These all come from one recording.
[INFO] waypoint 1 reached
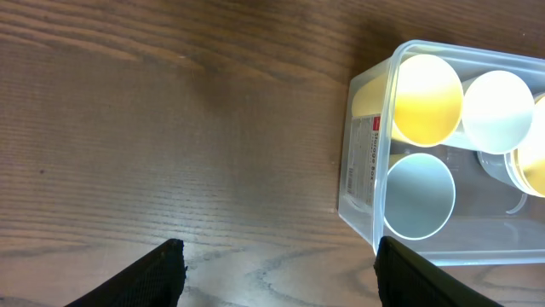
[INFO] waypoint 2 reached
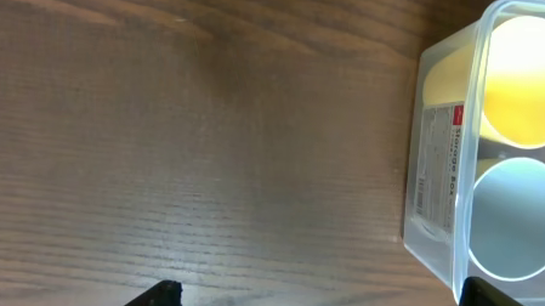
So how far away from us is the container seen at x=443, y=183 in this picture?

~217 millimeters

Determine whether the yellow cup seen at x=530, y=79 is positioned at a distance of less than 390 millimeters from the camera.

yes

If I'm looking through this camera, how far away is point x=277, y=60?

~289 millimeters

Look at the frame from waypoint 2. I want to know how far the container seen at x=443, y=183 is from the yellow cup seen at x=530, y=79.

~94 millimeters

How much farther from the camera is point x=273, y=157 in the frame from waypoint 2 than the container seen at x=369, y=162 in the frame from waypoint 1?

69 millimeters

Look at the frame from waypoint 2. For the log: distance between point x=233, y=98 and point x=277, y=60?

~41 millimeters

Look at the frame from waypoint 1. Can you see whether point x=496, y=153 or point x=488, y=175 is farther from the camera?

point x=488, y=175

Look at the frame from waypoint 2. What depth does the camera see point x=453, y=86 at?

~218 millimeters

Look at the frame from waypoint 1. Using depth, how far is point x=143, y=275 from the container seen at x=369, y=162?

~191 millimeters

